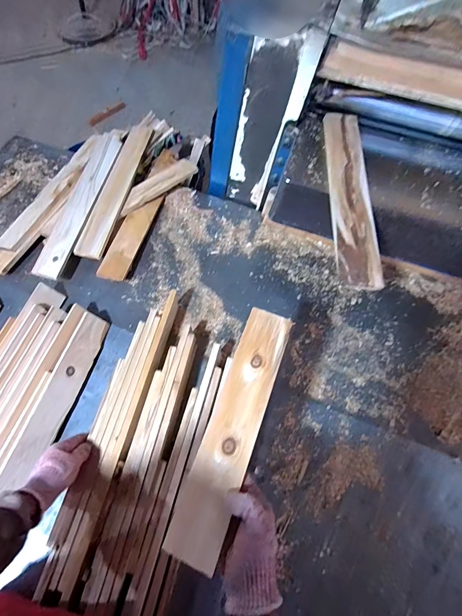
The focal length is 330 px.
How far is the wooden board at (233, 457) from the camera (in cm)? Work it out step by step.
Endpoints: (267, 312), (185, 564)
True span ~ 37.5 cm
Span in the image = sqrt((267 - 185)**2 + (564 - 312)**2) = 265 px
Depth = focal length * true span / span in the image = 330 * 37.5 / 265 = 46.7 cm
